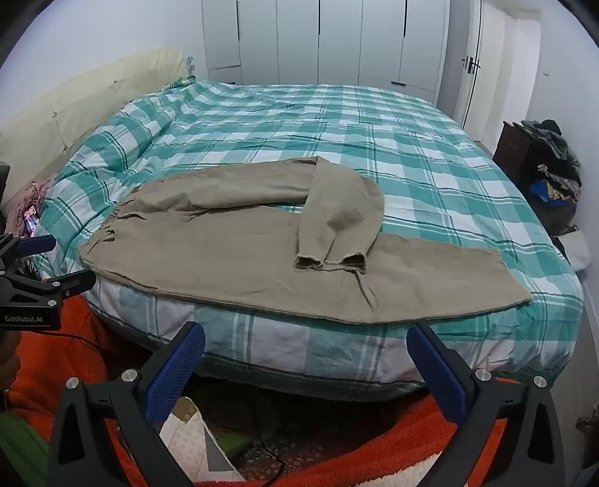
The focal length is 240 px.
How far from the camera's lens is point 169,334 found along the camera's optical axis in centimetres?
32.7

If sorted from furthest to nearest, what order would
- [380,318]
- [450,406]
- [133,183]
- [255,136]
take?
[255,136] → [133,183] → [380,318] → [450,406]

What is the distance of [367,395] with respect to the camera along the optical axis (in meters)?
0.307

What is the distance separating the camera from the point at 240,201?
1.597ft

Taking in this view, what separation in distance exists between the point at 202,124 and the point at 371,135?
728mm

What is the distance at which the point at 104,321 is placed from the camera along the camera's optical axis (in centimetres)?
37.0

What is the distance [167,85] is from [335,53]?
59.41 inches

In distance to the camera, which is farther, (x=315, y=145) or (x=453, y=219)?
(x=315, y=145)

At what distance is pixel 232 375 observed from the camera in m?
0.333

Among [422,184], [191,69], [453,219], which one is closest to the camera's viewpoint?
[453,219]

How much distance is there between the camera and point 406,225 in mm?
445

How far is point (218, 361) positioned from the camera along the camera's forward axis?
319 mm

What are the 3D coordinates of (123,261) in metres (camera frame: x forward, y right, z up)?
(0.370, -0.339, -0.031)

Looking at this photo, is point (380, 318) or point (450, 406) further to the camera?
point (380, 318)

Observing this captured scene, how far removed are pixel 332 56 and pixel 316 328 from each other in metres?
2.384

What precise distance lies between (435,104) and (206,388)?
277.7cm

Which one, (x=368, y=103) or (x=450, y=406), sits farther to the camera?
(x=368, y=103)

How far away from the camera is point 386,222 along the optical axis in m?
0.452

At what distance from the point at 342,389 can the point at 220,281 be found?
244 millimetres

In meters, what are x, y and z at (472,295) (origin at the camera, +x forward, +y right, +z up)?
(0.294, 0.269, -0.077)

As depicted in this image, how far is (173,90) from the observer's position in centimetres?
107.4

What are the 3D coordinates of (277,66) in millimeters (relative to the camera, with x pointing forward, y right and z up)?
(1883, -223, 1745)

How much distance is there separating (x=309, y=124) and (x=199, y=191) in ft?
1.760
